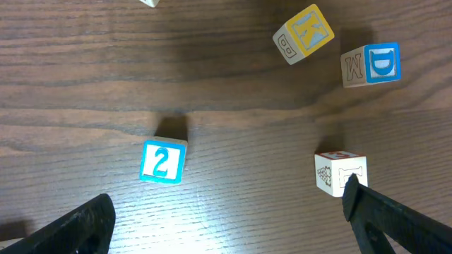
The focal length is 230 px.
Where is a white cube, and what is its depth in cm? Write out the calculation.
Position in the image: (164, 149)
Opposite edges: (142, 157), (184, 163)
Apparent size = √((184 - 142)² + (163 - 157)²) = 42 px
True size ≈ 2.9 cm
Distance = focal length · true size / apparent size = 230 · 2.9 / 42 = 15.9 cm
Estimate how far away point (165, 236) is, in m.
0.197
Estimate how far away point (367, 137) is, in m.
0.214
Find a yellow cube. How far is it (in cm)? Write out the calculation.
Position in the image: (305, 34)
Opposite edges: (292, 18), (313, 51)
Apparent size = √((313 - 292)² + (51 - 18)²) = 39 px
True size ≈ 2.9 cm
Distance = focal length · true size / apparent size = 230 · 2.9 / 39 = 17.1 cm
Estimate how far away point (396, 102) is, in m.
0.216
